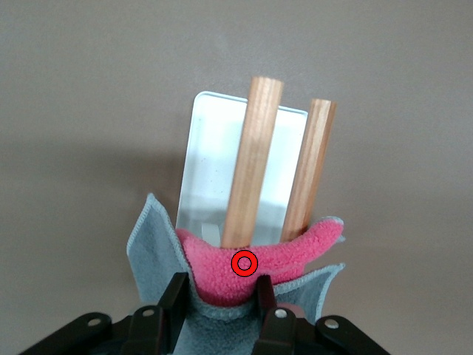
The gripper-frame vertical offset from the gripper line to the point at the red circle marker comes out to 1in up.
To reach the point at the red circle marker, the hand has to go right.
